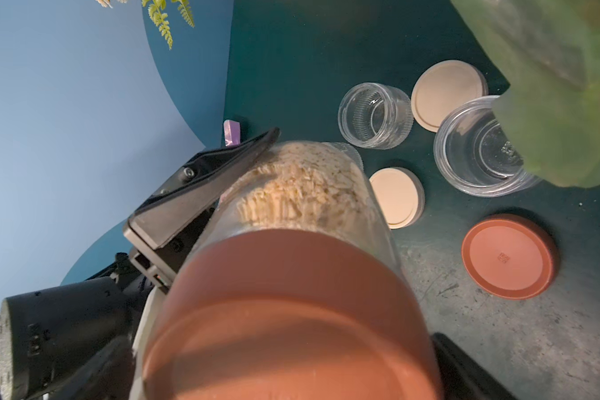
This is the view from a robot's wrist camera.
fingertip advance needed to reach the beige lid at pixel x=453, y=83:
12.0 in
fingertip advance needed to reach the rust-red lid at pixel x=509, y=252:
7.7 in
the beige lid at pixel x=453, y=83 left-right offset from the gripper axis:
right by 8.4 in
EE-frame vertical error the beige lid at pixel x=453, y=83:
up by 1.1 in
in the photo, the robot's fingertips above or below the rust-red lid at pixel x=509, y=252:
below
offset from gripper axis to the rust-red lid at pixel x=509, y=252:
right by 9.9 in, down by 4.5 in
